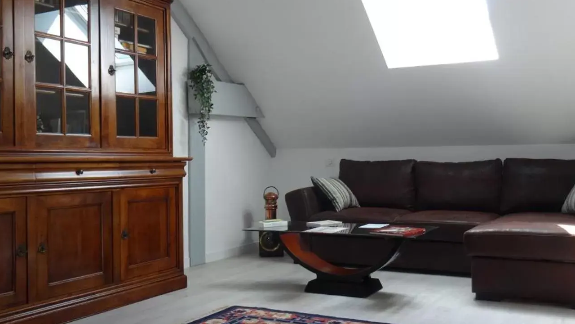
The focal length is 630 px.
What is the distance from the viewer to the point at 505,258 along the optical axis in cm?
392

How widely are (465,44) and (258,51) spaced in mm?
1745

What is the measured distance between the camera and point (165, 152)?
14.4 feet

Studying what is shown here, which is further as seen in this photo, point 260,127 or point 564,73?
point 260,127

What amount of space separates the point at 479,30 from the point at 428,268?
194 cm

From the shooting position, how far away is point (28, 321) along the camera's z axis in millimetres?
3347

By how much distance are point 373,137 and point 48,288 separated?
3.44 m

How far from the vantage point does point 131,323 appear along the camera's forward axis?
3543 millimetres

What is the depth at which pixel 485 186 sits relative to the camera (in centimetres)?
528

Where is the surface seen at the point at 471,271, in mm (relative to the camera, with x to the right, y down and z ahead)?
(1184, 701, 4091)

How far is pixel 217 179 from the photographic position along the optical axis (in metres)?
5.72

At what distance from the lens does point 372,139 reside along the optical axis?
19.9 feet

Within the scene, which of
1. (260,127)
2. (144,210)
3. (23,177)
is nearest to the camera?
(23,177)

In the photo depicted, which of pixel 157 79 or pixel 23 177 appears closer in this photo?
pixel 23 177

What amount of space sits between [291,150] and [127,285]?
9.45ft

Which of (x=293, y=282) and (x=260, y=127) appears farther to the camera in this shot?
(x=260, y=127)

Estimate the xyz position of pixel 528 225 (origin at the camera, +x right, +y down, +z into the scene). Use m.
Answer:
(1.52, 0.40, 4.00)

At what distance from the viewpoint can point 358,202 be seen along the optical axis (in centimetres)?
573

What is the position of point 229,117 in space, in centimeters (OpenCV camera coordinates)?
(-54, -41, 592)

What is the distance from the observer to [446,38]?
5225 mm

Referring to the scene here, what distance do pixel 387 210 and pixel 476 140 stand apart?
106cm

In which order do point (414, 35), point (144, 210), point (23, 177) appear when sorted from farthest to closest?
point (414, 35) → point (144, 210) → point (23, 177)

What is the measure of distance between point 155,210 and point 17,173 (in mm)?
1122
